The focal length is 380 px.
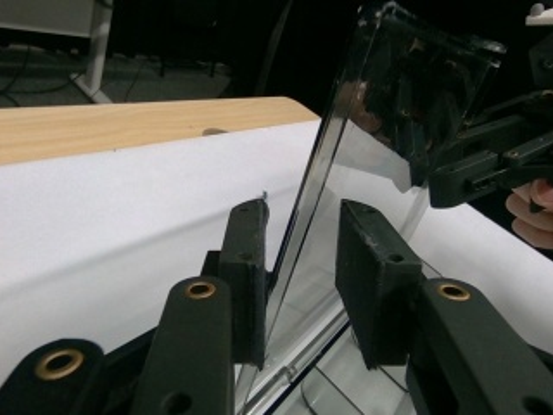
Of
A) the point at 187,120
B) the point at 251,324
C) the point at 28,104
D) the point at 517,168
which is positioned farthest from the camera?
the point at 28,104

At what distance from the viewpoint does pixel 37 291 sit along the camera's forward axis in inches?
6.93

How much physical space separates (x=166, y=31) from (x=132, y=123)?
212.5 cm

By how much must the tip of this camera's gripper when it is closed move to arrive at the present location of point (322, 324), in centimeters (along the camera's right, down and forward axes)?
(1.3, 4.6, 5.9)

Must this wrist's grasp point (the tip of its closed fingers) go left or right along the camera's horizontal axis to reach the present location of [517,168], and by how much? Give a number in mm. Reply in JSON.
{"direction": "right", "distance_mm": 128}

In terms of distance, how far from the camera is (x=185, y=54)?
2.374 m

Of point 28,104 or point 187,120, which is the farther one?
point 28,104

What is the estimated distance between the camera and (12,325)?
160 millimetres

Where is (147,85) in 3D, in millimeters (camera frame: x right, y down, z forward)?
(-698, -660, 2013)

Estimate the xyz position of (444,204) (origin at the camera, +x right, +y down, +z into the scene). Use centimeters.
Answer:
(9.7, -0.2, 21.7)

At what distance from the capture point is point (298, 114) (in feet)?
1.900

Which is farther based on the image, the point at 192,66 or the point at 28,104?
the point at 192,66

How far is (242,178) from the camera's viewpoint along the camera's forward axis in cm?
32.9

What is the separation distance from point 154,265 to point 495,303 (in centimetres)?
30.4

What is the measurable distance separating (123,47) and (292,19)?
1.215 metres

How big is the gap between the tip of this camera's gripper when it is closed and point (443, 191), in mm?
133

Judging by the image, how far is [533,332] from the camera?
335 mm

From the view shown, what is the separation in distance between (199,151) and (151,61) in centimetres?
222.7

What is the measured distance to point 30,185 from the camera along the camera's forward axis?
223mm

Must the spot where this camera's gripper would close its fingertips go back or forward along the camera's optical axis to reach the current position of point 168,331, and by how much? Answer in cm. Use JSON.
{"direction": "back", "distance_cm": 5.5}

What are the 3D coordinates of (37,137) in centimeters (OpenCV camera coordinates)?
(-18.9, -5.5, 29.1)

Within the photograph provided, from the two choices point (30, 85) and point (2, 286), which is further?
point (30, 85)

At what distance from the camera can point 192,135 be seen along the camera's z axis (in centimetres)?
39.6

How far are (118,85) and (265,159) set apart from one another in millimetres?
1789

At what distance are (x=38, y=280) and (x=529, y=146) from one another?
27.4cm

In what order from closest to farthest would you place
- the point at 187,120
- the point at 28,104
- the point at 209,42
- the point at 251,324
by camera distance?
the point at 251,324 → the point at 187,120 → the point at 28,104 → the point at 209,42

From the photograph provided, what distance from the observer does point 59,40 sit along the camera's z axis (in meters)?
1.759
